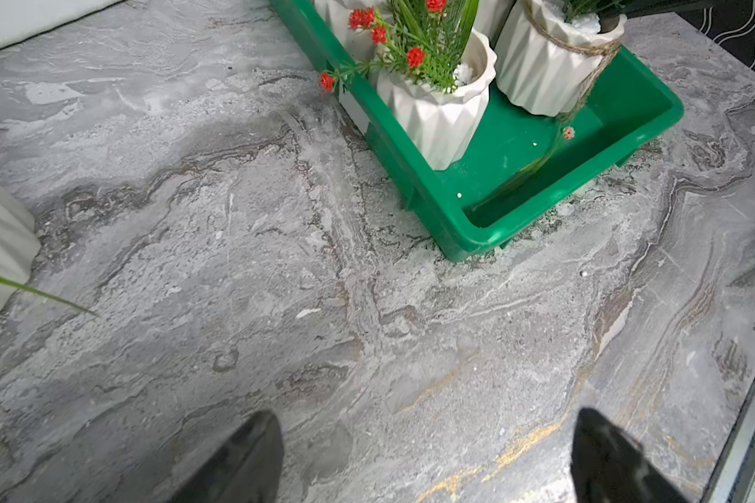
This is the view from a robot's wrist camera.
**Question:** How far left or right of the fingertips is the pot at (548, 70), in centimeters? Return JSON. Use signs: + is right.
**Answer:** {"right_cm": 9.6}

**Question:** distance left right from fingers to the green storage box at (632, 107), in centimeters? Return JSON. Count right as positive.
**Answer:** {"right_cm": 18.4}

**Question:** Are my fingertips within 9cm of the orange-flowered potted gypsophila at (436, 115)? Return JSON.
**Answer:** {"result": false}

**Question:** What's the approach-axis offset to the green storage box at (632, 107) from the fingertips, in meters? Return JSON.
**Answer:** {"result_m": 0.305}

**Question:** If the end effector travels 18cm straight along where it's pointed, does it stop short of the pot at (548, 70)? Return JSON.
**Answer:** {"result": true}

